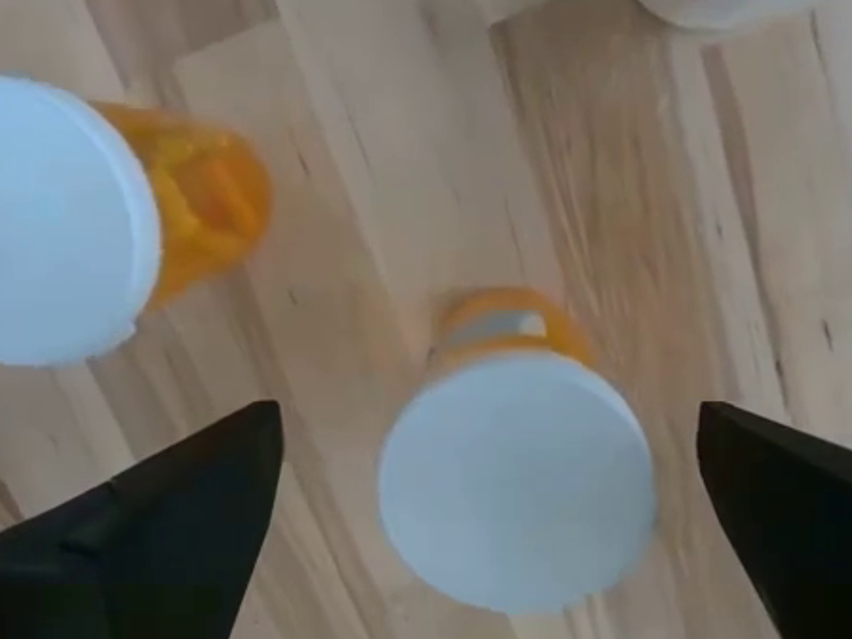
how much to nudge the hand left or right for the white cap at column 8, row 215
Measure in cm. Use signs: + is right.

-7.4

